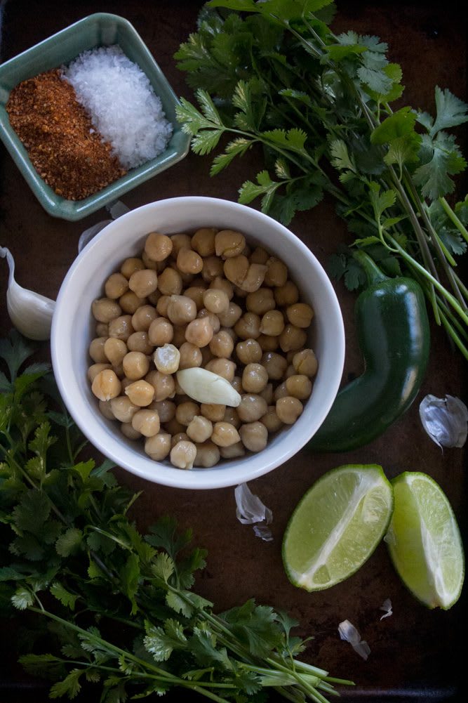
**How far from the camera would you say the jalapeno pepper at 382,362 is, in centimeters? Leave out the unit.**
48.1

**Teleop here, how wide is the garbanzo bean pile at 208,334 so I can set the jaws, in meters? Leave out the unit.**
0.102

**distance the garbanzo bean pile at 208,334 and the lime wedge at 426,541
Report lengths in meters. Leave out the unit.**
0.140

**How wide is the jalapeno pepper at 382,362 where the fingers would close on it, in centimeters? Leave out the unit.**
2.9

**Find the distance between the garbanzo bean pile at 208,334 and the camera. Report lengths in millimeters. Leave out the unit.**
453

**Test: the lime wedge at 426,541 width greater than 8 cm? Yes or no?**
no

